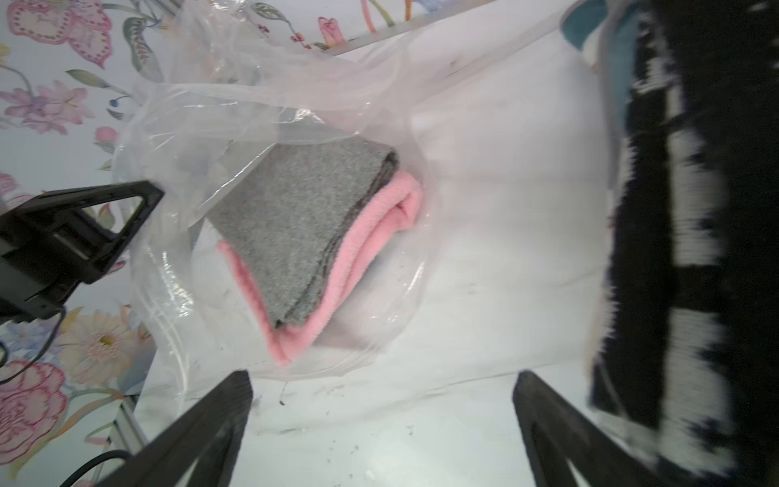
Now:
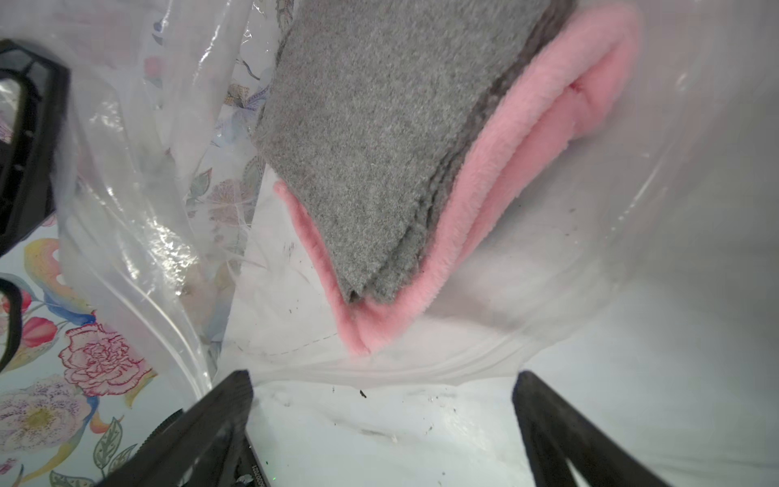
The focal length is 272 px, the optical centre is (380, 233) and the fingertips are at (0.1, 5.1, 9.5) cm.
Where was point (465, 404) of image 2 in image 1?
[349, 389]
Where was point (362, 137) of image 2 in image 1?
[287, 221]
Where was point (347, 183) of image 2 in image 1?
[276, 248]
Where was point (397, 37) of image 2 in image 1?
[311, 163]
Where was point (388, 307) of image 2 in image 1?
[301, 327]
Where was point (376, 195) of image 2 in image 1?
[294, 257]
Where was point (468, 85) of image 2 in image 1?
[344, 202]
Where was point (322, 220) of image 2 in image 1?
[258, 272]
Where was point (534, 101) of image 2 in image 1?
[373, 216]
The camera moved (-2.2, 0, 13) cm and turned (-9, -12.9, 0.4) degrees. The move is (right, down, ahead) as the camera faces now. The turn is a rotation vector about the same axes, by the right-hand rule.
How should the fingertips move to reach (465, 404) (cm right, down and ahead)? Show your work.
In image 1: (349, 389)
Lens distortion: small
With the camera's turn undone = (349, 389) rotated by (9, 12.9, -0.4) degrees = (412, 336)
Disparity in y = 336 - 404 = -68 px
Pixels from centre = 336 - 233 = 103 px
Depth = (focal length * move down - pixels from centre * move ahead) / disparity = (272 * 0 - 103 * 13) / (-68) = (0 - 1339) / (-68) = -1339 / (-68) = 19.7 cm
Right of the camera: about 6.2 cm
Down from the camera: about 11.5 cm
Offset = (right, down, depth) - fingertips = (6.2, 11.5, 19.7) - (0.1, 5.1, 9.5) = (6.1, 6.4, 10.2) cm
Would closing now pinch that exact spot? no
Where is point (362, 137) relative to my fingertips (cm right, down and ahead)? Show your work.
In image 1: (287, 221)
Lens distortion: small, but non-square pixels can throw off triangulation
Estimated depth: about 19.7 cm
Right of the camera: about -1.3 cm
Down from the camera: about -6.5 cm
Offset = (right, down, depth) - fingertips = (-1.3, -6.5, 19.7) - (0.1, 5.1, 9.5) = (-1.4, -11.6, 10.2) cm
Would closing now pinch that exact spot? no
